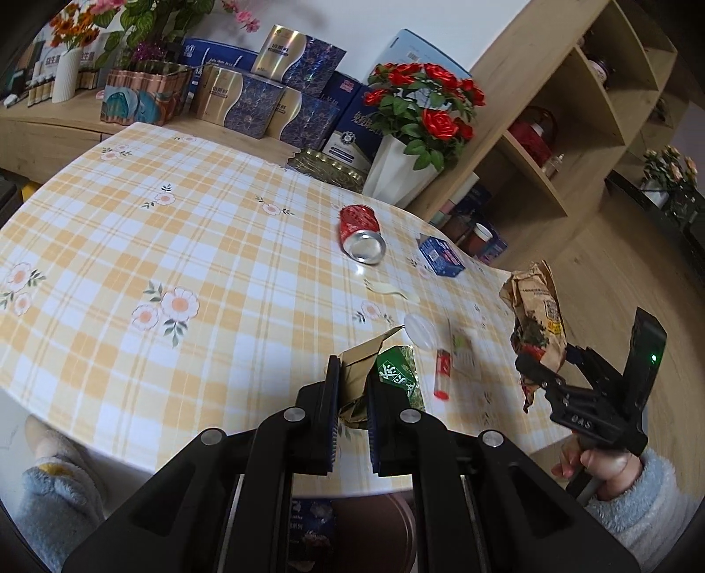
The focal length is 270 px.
Of pixel (166, 282) and pixel (526, 437), the one sitting further away is pixel (526, 437).
Of pixel (541, 303) and pixel (491, 230), the camera is farther from pixel (491, 230).
The camera is separated from pixel (253, 260) by 312 mm.
The Euclidean distance from pixel (166, 282) to pixel (200, 91) measures 663 mm.
The estimated depth of pixel (560, 215) from the camera is 680 mm.
From the lens, pixel (200, 91) is about 512 mm away.
